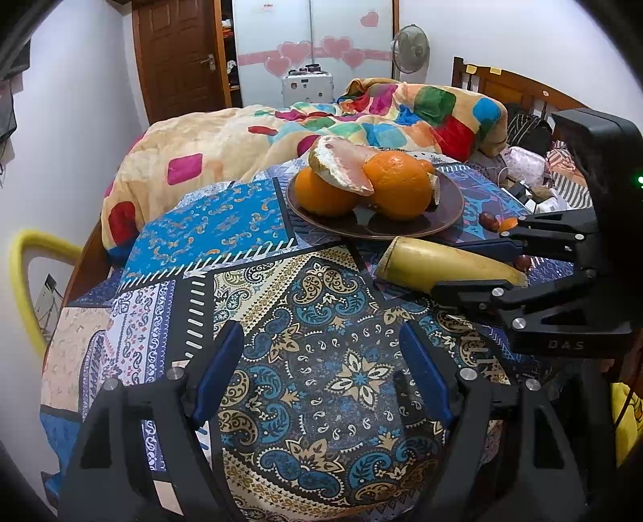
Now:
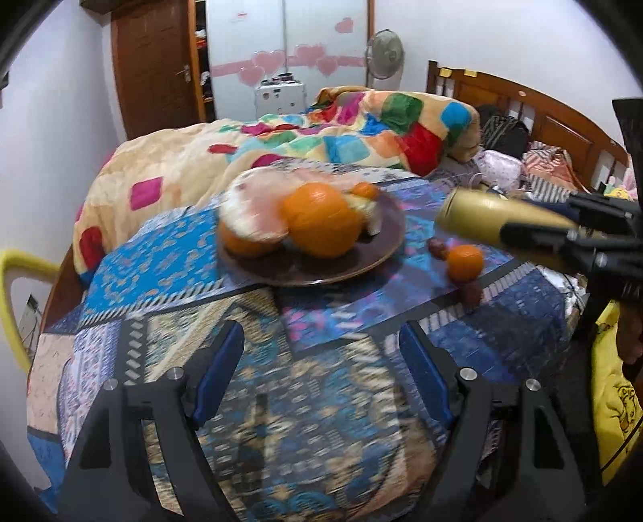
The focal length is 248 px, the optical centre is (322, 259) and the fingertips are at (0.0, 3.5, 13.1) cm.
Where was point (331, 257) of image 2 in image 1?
[405, 219]
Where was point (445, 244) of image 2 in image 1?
[495, 218]
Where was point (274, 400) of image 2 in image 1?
[369, 347]
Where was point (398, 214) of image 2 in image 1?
[454, 189]
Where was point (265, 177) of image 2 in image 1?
[342, 143]
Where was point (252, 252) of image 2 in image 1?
[333, 210]
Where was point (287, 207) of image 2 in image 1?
[368, 170]
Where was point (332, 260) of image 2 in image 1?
[403, 223]
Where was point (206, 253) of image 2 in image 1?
[271, 216]
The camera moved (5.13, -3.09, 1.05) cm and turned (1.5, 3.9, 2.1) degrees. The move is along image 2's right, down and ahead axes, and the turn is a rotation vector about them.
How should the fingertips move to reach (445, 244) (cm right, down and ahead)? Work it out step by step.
In image 1: (495, 218)
Lens distortion: too large to triangulate
Estimated depth ≈ 22.7 cm
Right of the camera ≈ 12.4 cm
Down from the camera ≈ -1.5 cm
Offset = (right, down, depth) - fingertips = (12.4, -1.5, 22.7) - (0.0, 3.5, 13.1) = (12.4, -5.0, 9.6) cm
Is that point where the fingertips would close? no
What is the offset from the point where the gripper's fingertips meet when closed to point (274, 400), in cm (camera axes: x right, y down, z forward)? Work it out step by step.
In image 1: (369, 347)
Lens distortion: too large to triangulate
Estimated depth ≈ 13.5 cm
Right of the camera ≈ -3.0 cm
Down from the camera ≈ 8.9 cm
Offset = (right, down, depth) - fingertips = (-3.0, 8.9, 13.5) - (0.0, 3.5, 13.1) = (-3.0, 5.4, 0.4) cm
Is that point where the fingertips would close? no
